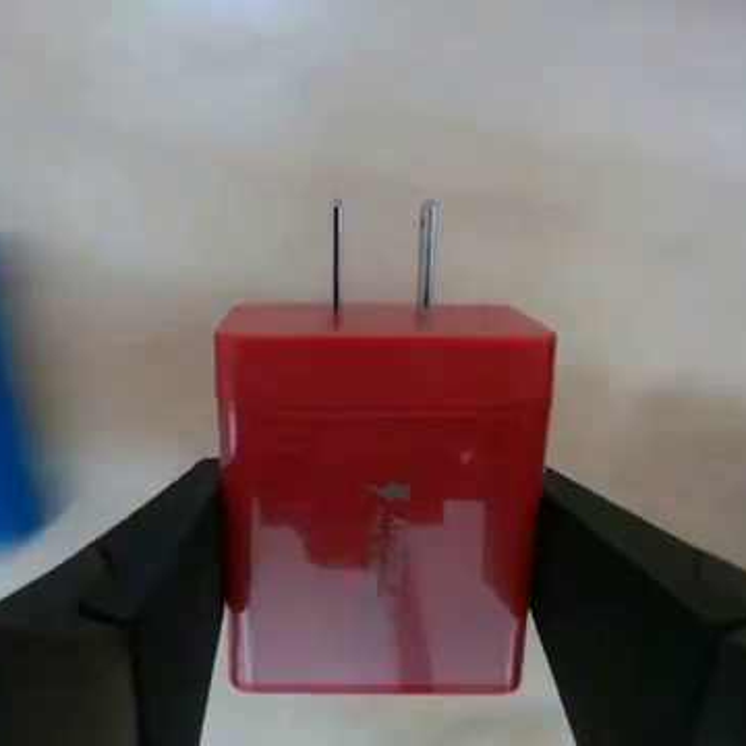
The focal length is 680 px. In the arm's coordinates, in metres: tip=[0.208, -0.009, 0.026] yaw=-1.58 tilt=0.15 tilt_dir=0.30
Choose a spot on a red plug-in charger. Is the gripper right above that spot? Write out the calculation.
Red plug-in charger: pixel (386, 498)
Where the gripper would land: (376, 489)
Error right in the image ≈ 0.000 m
Error up in the image ≈ 0.006 m
Image right, in the arm's axes = (cos(yaw), sin(yaw)) = (cos(-1.58), sin(-1.58)) = (-0.009, -1.000)
Image up, in the arm's axes = (-sin(yaw), cos(yaw)) = (1.000, -0.009)
Move = error right * image right + error up * image up = 0.000 * (-0.009, -1.000) + 0.006 * (1.000, -0.009) = (0.006, 0.000) m
Target = tip + move = (0.208, -0.009) + (0.006, 0.000) = (0.214, -0.009) m
Distance to move = sqrt(0.006^2 + 0.000^2) = 0.006 m
Lined up (within 0.02 m)? 0.006 < 0.02, so yes
